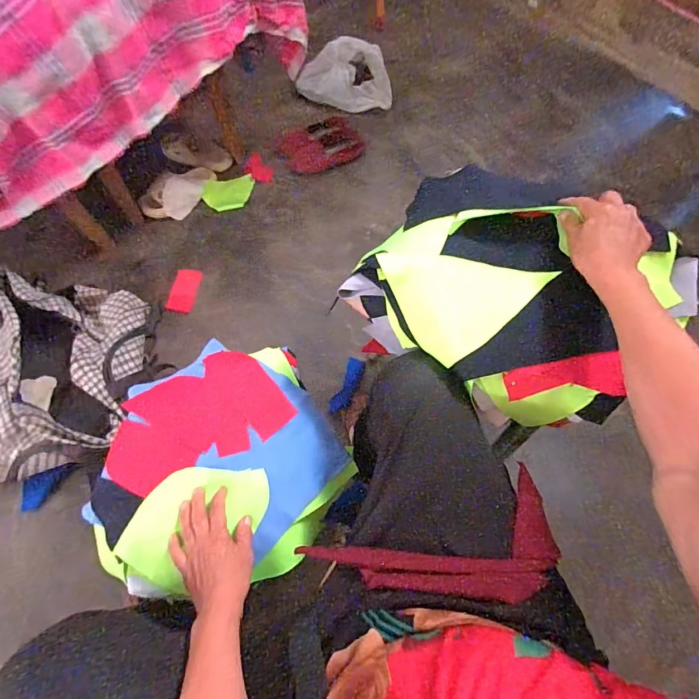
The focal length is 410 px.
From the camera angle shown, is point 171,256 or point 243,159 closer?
point 171,256

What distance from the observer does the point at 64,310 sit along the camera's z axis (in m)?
0.95

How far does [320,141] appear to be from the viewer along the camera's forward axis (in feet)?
4.11

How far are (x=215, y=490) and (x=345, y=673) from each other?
29.0cm

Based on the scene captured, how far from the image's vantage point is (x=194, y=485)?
1.895 feet

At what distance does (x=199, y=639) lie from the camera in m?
0.43

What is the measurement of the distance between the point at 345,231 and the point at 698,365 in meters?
0.89

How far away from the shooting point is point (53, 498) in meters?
0.84

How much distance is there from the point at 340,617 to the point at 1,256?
3.388 feet

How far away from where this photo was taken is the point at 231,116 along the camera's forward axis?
1.19 meters

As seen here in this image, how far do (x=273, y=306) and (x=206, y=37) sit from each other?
56.8cm

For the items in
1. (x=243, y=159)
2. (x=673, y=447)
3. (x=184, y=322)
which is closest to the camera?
(x=673, y=447)

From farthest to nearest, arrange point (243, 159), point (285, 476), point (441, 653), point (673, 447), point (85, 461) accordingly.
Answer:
point (243, 159)
point (85, 461)
point (285, 476)
point (673, 447)
point (441, 653)

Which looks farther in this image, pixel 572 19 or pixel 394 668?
pixel 572 19

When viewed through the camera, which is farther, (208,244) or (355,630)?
(208,244)

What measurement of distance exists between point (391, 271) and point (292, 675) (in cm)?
44.7

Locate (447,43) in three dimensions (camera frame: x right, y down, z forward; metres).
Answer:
(0.446, -1.390, 1.870)

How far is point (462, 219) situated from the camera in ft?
1.75

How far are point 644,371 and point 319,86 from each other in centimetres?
137.0

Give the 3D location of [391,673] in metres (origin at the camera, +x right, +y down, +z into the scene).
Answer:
(0.033, 0.260, 0.331)

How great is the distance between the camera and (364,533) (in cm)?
47.5

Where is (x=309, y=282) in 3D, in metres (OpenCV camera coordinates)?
(-0.106, -0.174, 1.077)

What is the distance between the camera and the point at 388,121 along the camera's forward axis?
52.60 inches
